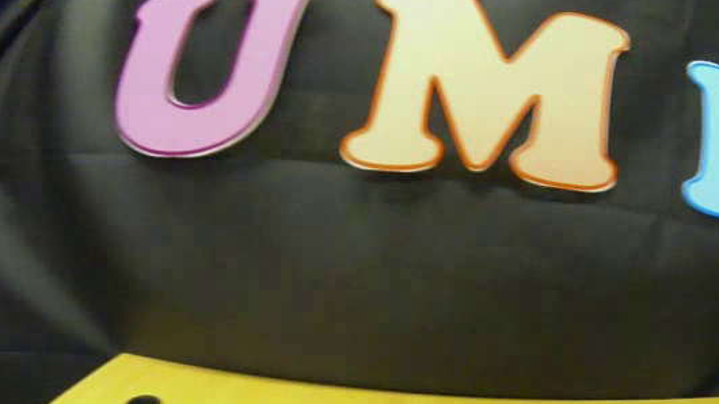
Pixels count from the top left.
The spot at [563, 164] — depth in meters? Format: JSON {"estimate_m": 0.535}
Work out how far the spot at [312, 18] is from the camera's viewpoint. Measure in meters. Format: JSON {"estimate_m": 0.562}
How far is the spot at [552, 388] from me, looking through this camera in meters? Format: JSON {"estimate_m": 0.521}
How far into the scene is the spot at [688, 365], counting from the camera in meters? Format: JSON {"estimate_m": 0.495}
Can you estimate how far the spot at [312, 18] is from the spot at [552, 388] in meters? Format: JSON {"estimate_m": 0.695}
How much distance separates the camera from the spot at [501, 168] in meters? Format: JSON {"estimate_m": 0.541}
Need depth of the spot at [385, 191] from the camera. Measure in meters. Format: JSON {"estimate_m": 0.552}
